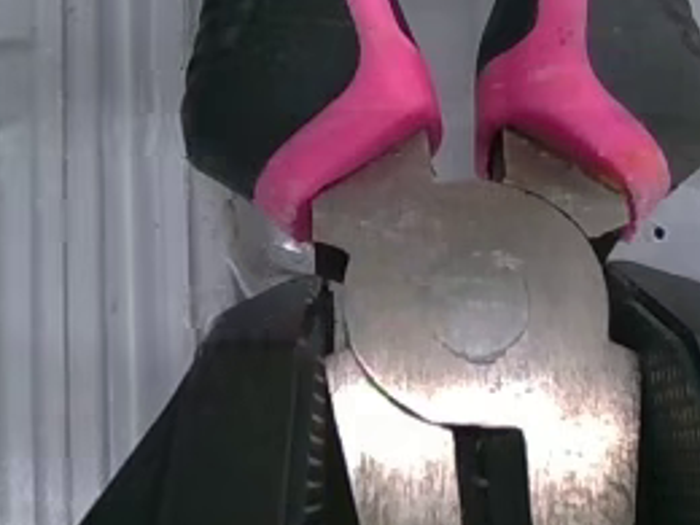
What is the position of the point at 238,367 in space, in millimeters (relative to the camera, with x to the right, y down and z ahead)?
(-8, 7, 73)

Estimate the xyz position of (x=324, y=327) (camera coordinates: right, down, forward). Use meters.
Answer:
(-0.002, 0.005, 0.084)

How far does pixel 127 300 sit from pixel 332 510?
71 millimetres

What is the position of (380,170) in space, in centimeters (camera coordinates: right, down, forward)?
(0.3, -0.8, 8.7)

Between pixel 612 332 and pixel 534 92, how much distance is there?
0.02m

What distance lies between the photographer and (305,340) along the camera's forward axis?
0.251 ft

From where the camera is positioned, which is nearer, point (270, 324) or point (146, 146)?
point (270, 324)

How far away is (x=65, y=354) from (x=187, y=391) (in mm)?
77

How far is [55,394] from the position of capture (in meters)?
0.14

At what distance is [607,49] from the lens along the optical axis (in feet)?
0.28

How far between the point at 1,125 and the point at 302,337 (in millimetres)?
90

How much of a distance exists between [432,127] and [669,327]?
2.7 centimetres

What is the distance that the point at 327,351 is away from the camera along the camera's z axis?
8.3 cm

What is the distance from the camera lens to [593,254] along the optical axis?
3.24 inches

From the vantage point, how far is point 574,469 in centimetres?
7.8

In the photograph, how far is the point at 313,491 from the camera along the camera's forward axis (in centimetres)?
6.9

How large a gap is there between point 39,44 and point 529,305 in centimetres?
9.2

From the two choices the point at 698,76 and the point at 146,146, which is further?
the point at 146,146

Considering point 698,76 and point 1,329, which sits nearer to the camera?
point 698,76

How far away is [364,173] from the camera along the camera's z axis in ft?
0.29

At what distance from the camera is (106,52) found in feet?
0.47
